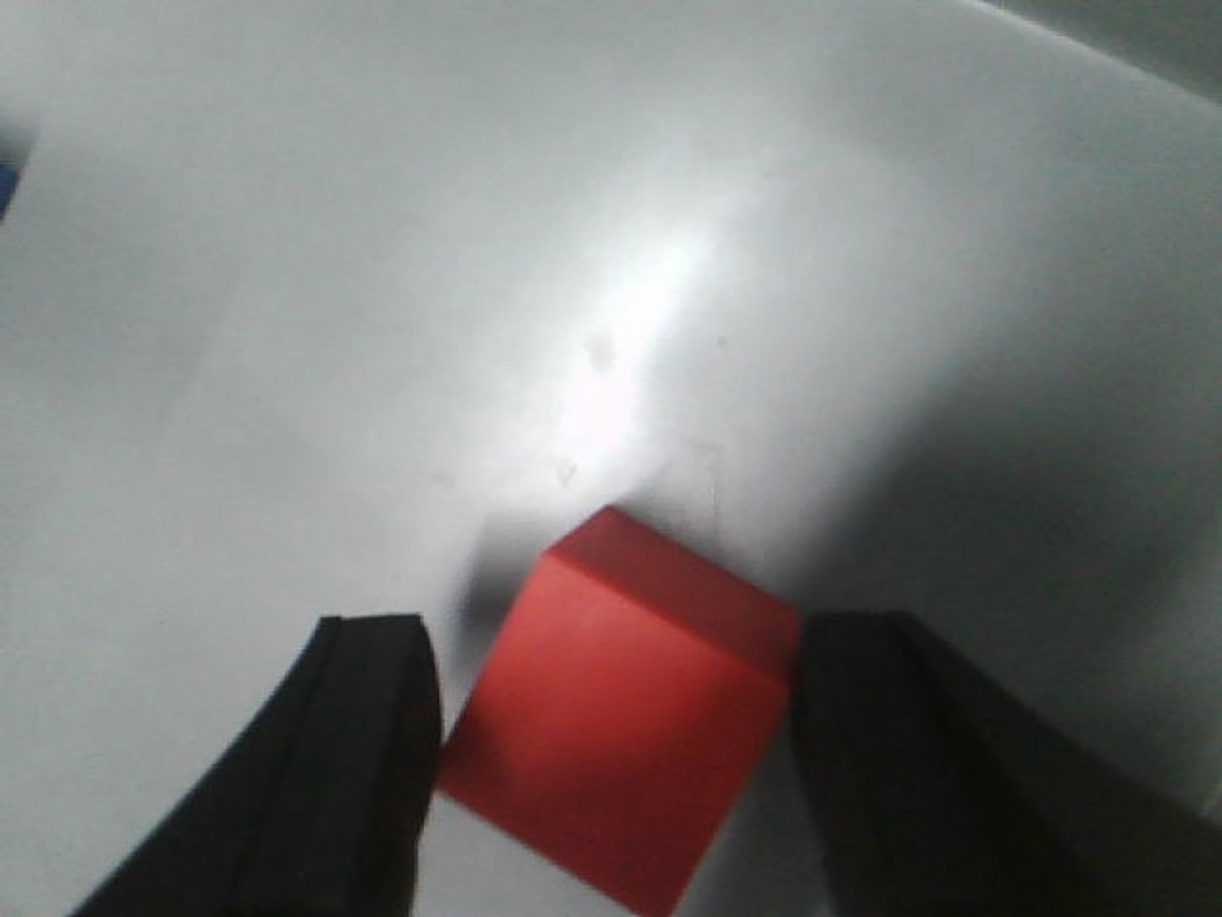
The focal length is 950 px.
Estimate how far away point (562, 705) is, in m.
0.11
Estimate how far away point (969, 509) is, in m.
0.14
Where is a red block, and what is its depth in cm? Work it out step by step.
Location: (621, 734)
Edges: (496, 635), (746, 779)
Span in pixels = √((746 − 496)² + (779 − 635)²) = 289 px
True span ≈ 3.4 cm
Distance from the camera = focal length × true span / span in pixels = 950 × 3.4 / 289 = 11.2 cm
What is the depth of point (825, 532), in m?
0.14
